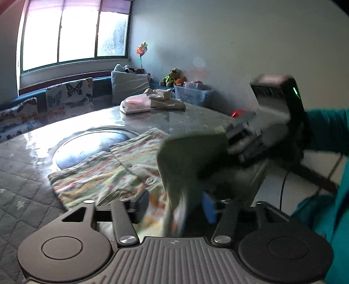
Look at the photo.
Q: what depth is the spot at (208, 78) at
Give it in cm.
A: 186.8 cm
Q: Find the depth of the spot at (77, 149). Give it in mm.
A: 382 mm
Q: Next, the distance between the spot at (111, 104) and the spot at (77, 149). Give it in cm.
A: 181.6 cm
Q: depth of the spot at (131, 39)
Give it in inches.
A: 97.4 in
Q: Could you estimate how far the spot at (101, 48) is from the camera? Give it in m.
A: 2.263 m
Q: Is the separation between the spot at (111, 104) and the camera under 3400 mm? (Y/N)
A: Y
